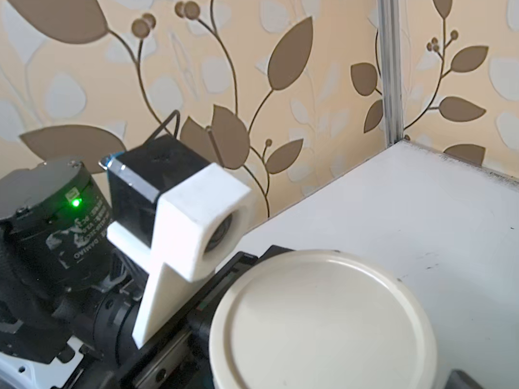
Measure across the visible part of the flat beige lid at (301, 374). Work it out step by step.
Actual size ≈ 7.4 cm
Edges: (214, 383), (437, 360)
Size in pixels = √((437 - 214)² + (383 - 360)²) = 224 px
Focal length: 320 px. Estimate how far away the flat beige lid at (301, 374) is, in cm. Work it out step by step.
Distance = focal length · actual size / size in pixels = 320 · 7.4 / 224 = 10.6 cm
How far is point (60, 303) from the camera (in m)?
0.20
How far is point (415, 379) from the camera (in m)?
0.10
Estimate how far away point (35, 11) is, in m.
0.47
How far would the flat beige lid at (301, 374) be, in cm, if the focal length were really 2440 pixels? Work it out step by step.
Distance = focal length · actual size / size in pixels = 2440 · 7.4 / 224 = 80.6 cm
